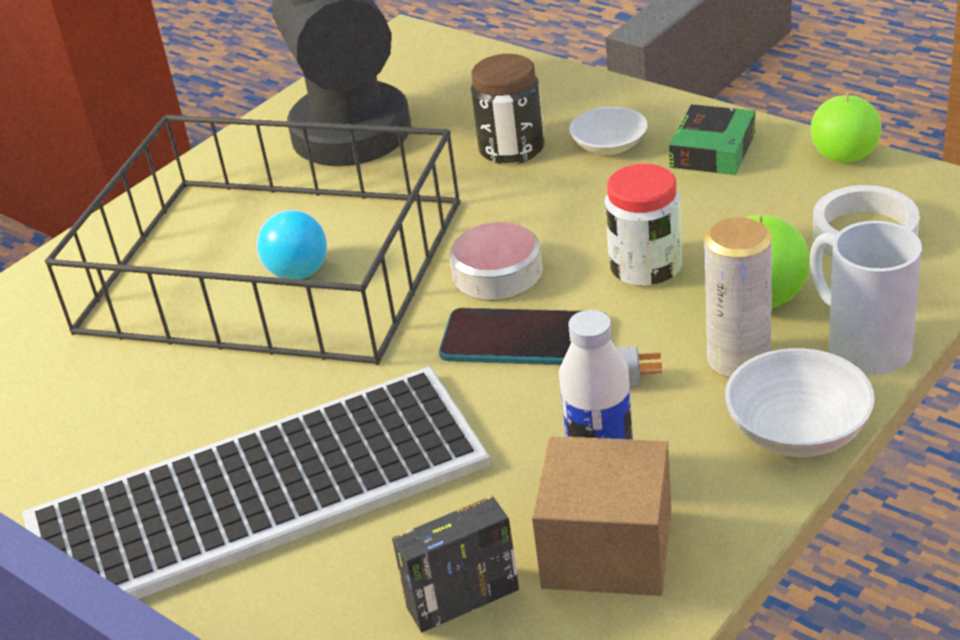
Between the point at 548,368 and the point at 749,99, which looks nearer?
the point at 548,368

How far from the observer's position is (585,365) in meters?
1.094

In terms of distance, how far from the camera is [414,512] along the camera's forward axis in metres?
1.176

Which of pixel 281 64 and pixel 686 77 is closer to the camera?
pixel 686 77

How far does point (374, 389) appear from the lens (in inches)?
50.11

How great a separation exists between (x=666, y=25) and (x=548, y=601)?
2049 millimetres

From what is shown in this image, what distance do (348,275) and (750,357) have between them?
41.0cm

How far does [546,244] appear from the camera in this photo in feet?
4.729

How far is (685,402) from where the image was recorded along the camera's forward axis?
1.242 m

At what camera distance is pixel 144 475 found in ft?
4.001

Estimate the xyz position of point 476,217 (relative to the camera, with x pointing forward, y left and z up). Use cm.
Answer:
(149.1, 0.3, 10.2)

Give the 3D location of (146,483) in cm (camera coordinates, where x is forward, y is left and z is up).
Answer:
(121.2, 27.0, -13.2)

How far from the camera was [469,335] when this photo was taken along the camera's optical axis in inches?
52.38

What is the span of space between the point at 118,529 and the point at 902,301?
25.55 inches

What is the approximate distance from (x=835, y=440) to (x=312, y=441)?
0.420 meters

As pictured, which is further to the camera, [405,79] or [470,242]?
[405,79]

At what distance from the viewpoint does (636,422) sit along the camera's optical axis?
122.9 centimetres
